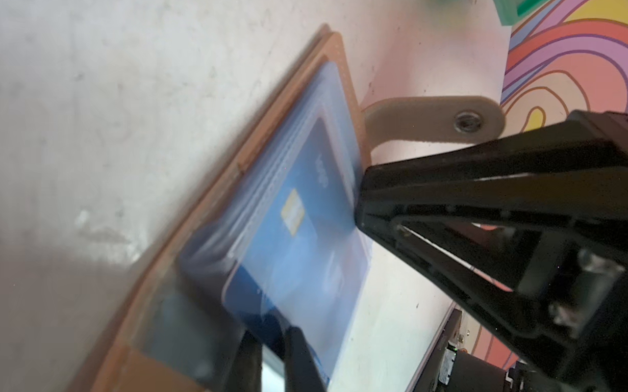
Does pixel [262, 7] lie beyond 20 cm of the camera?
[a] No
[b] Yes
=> [a] No
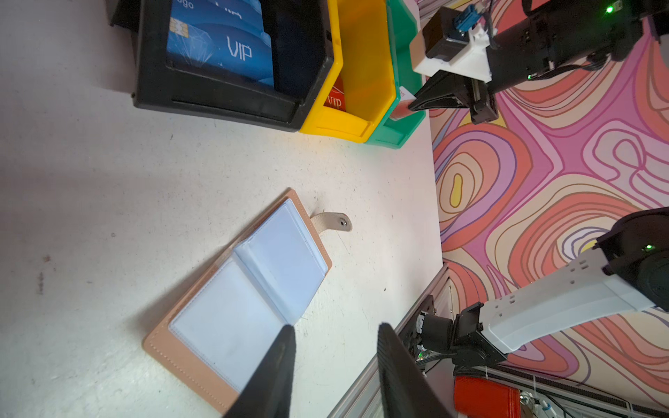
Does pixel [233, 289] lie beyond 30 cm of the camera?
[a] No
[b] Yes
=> [a] No
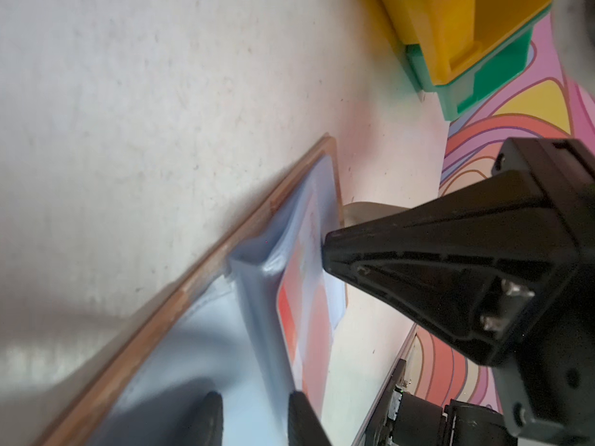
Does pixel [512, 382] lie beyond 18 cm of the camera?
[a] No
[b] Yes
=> [a] No
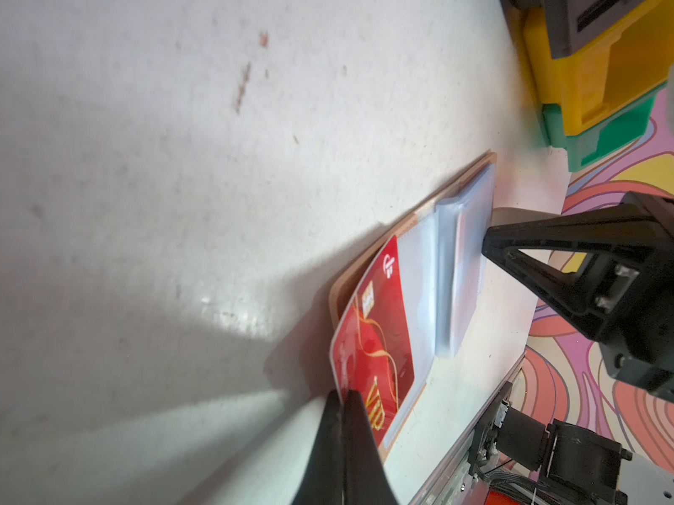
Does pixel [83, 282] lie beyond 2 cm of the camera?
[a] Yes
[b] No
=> [a] Yes
